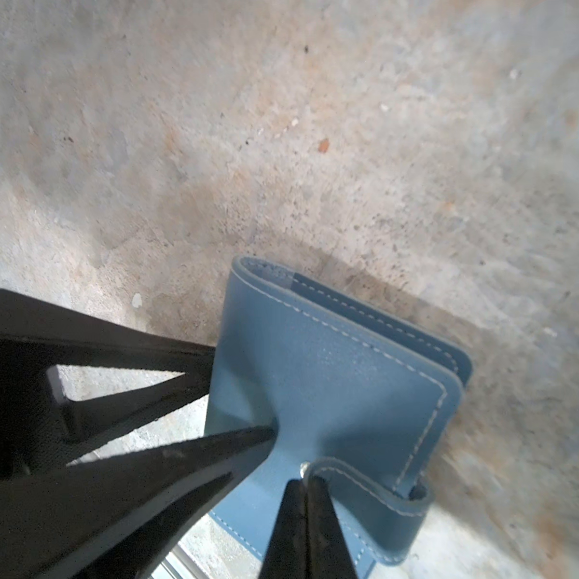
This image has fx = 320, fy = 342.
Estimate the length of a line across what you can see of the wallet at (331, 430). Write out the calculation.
Physical size ≈ 7.7 cm
Edge pixels: (209, 394), (428, 460)
Size in the image = √((428 − 209)² + (460 − 394)²) = 229 px
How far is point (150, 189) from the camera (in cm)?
14.0
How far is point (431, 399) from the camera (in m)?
0.080
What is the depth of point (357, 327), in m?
0.087
